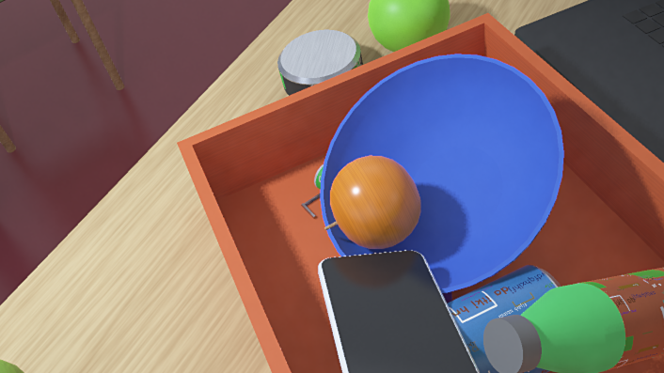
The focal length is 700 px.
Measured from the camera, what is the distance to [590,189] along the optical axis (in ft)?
1.868

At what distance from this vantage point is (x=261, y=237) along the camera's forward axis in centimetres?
59.3

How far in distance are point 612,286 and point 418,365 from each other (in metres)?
0.120

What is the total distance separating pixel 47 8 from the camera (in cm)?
264.3

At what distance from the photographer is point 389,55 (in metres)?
0.611

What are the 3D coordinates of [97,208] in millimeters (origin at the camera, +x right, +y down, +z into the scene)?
(-221, 20, 653)

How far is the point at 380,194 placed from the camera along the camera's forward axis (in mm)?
485

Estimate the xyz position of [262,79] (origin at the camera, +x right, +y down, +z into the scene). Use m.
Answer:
(-0.074, -0.114, 0.740)

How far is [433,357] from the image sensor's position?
405 mm

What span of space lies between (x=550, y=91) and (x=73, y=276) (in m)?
0.430

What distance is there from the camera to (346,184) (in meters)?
0.495

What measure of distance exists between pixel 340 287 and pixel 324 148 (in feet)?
0.682

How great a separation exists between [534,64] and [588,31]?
0.151 m

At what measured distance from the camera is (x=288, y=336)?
52.5 cm

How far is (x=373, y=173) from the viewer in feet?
1.613

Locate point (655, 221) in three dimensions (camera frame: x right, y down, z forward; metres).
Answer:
(0.231, 0.025, 0.504)
